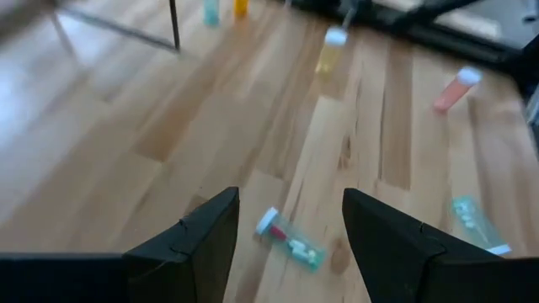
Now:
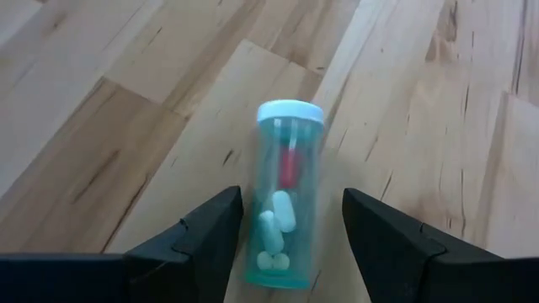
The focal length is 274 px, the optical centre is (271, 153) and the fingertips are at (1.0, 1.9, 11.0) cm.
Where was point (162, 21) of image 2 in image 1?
[217, 163]
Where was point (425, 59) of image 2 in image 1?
[337, 168]
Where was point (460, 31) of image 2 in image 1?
[352, 153]
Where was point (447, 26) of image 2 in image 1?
[346, 151]
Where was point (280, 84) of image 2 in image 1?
[272, 192]
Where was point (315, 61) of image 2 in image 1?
[287, 174]
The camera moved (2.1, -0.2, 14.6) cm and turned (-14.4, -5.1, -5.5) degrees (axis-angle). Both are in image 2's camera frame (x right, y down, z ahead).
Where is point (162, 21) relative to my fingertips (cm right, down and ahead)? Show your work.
Match in image 1: (217, 163)
Lens distortion: small
With the camera's turn undone = (217, 163) rotated by (14.4, 5.1, 5.5) degrees = (244, 89)
Shift in x = 244 - 162 = 82 px
Pixels from centre = 244 - 271 = -27 px
Depth = (focal length * move right - pixels from centre * move ahead) / shift = (274 * 2.1 - (-27) * 14.6) / 82 = (575.4 - (-394.2)) / 82 = 969.6 / 82 = 11.8 cm
Right of the camera = (x - centre x) * depth / focal length = (162 - 271) * 11.8 / 274 = -4.7 cm
Down from the camera = (y - centre y) * depth / focal length = (21 - 153) * 11.8 / 274 = -5.7 cm
From the fingertips = (right, down, depth) - fingertips = (-4.7, -5.7, 11.8) - (1.0, 1.9, 11.0) = (-5.7, -7.6, 0.8) cm
Is that point where the fingertips would close? no
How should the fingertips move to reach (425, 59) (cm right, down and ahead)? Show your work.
Match in image 1: (337, 168)
Lens distortion: small
With the camera's turn undone = (337, 168) rotated by (14.4, 5.1, 5.5) degrees = (366, 106)
Shift in x = 366 - 425 = -59 px
Pixels from centre = 366 - 271 = 95 px
Depth = (focal length * move right - pixels from centre * move ahead) / shift = (274 * 2.1 - 95 * 14.6) / (-59) = (575.4 - 1387) / (-59) = -811.6 / (-59) = 13.8 cm
Right of the camera: about 7.9 cm
Down from the camera: about -4.8 cm
From the fingertips = (right, down, depth) - fingertips = (7.9, -4.8, 13.8) - (1.0, 1.9, 11.0) = (6.9, -6.7, 2.8) cm
Is that point where the fingertips would close? no
